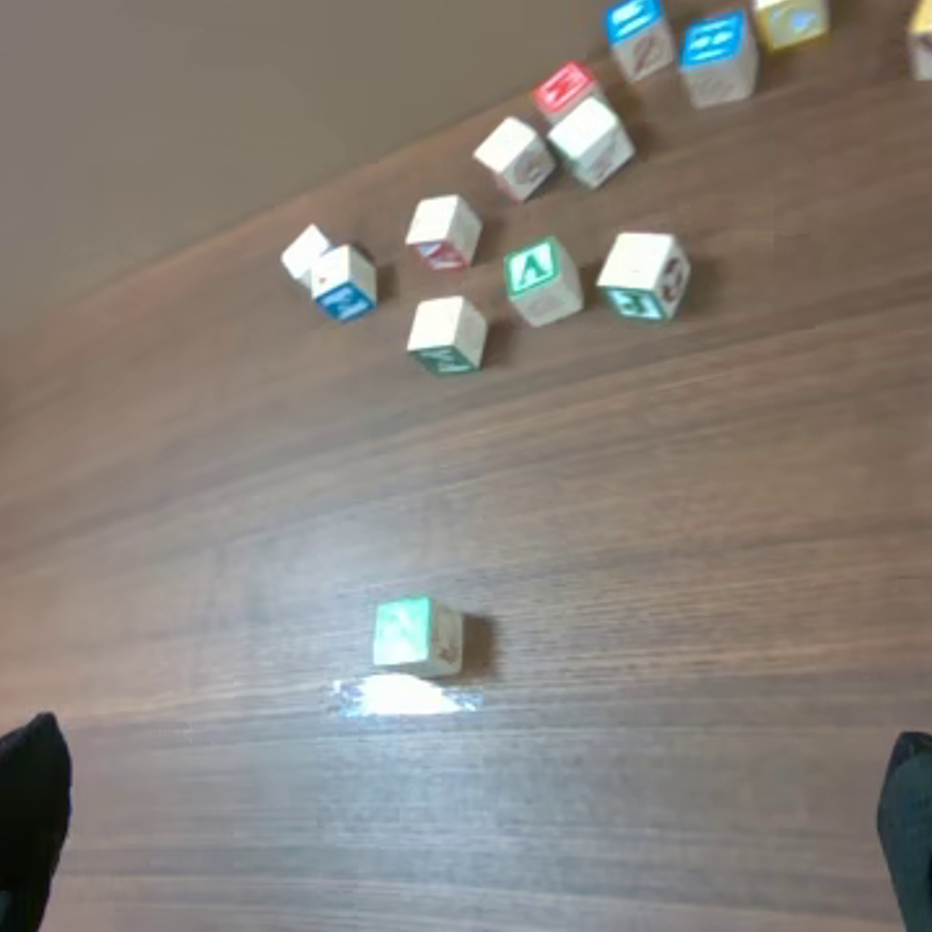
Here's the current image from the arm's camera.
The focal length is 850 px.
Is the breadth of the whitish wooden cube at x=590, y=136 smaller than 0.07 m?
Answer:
yep
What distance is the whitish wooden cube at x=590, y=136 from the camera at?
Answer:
45.6 cm from the camera.
